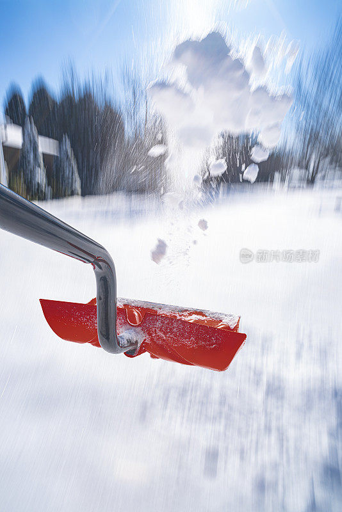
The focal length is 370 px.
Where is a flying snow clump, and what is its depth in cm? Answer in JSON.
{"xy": [218, 96], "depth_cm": 136.8}
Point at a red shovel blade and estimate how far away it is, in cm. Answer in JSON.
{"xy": [155, 329], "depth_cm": 82.6}
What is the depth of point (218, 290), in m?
1.46
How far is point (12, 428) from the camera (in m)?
1.15
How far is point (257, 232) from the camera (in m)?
1.46
